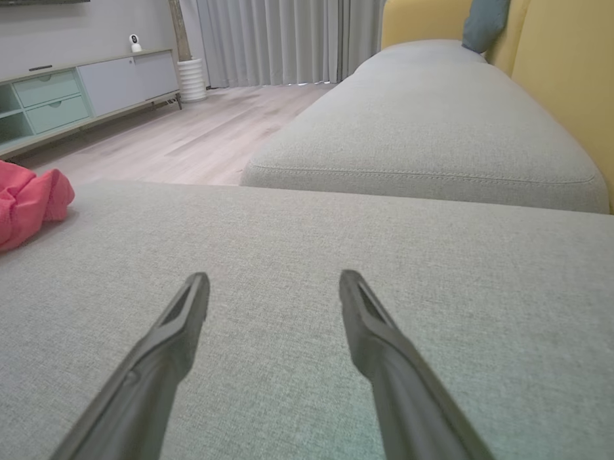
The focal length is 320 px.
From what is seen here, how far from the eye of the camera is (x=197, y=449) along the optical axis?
0.126 m

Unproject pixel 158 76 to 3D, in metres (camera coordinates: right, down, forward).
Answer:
(-1.234, -1.275, 2.642)

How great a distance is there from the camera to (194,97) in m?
3.189

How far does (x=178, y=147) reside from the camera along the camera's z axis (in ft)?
6.235

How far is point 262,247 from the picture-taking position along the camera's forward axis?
256mm

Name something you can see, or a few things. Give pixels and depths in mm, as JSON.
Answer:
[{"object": "low cabinet", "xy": [33, 99], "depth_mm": 1730}, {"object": "yellow backrest", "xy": [603, 92], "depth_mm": 567}]

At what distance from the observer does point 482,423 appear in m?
0.133

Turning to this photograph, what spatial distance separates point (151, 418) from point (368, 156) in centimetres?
50.9

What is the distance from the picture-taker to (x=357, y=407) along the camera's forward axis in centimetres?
14.0

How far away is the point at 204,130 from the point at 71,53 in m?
1.197

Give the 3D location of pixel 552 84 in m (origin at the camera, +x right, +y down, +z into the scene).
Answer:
(0.560, -0.332, 0.810)

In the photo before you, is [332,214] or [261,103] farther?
[261,103]

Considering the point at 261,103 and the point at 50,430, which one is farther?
the point at 261,103

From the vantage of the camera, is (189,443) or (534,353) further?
(534,353)

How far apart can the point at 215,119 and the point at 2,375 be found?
256.5cm

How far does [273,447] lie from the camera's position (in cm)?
12.7

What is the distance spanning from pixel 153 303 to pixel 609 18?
2.722ft

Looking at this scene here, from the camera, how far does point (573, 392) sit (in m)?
0.143
